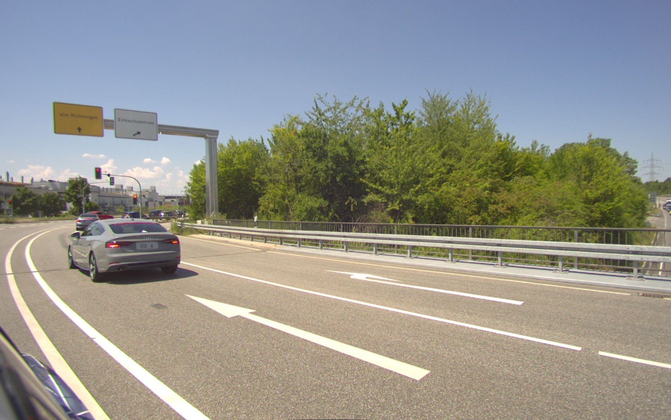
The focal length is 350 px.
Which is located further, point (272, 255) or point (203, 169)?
point (203, 169)

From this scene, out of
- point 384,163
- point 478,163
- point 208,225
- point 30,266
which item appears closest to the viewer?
point 30,266

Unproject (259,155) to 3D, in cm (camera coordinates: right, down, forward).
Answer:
(-641, -473, 3159)

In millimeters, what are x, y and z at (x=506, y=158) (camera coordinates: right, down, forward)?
(16210, -4466, 32112)

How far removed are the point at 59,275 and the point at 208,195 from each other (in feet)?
67.2

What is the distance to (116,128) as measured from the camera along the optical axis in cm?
2440

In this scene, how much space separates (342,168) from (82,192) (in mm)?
68379

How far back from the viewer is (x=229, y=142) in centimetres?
3154

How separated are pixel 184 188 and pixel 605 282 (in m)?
32.0

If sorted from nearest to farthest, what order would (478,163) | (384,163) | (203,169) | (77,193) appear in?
(384,163) → (478,163) → (203,169) → (77,193)

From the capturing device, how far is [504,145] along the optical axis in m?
33.9

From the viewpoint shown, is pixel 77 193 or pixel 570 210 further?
pixel 77 193

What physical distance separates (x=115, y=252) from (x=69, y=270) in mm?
3492

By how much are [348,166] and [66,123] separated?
61.4 feet

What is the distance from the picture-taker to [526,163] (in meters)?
32.4

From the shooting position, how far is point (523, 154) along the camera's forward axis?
32.3 metres

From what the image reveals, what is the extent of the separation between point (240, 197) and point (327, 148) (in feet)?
42.6

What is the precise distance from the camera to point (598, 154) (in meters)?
30.0

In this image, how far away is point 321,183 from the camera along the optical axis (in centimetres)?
2396

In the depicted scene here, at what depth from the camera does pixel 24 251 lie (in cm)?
1349

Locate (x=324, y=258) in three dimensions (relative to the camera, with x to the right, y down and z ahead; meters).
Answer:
(-0.20, 1.57, 11.31)

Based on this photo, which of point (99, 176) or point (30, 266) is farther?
point (99, 176)

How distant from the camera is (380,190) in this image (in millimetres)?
24008
